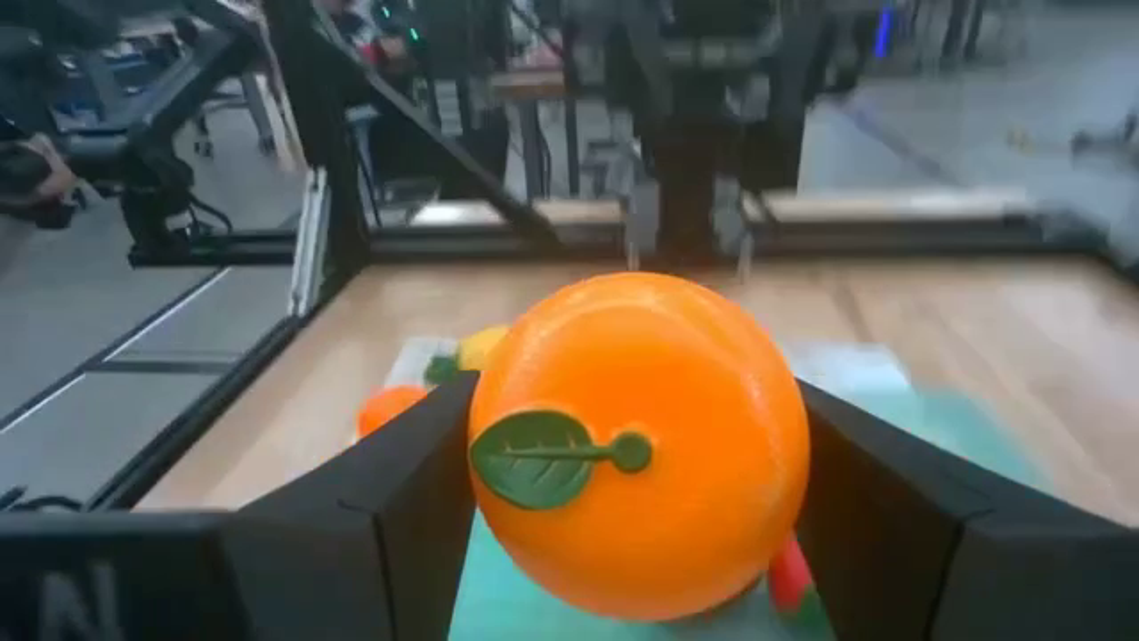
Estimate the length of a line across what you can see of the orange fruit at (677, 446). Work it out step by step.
True size ≈ 4.4 cm
Endpoints: (472, 446), (807, 446)
Size in pixels = 807 - 472 = 335 px
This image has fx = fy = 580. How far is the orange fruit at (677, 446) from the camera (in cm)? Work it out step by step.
Depth = focal length × true size / size in pixels = 580 × 4.4 / 335 = 7.6 cm
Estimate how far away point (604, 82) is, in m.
0.363
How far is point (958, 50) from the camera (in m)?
5.037
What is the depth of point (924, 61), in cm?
510.3
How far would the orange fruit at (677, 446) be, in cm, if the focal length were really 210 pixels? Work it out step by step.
Depth = focal length × true size / size in pixels = 210 × 4.4 / 335 = 2.8 cm
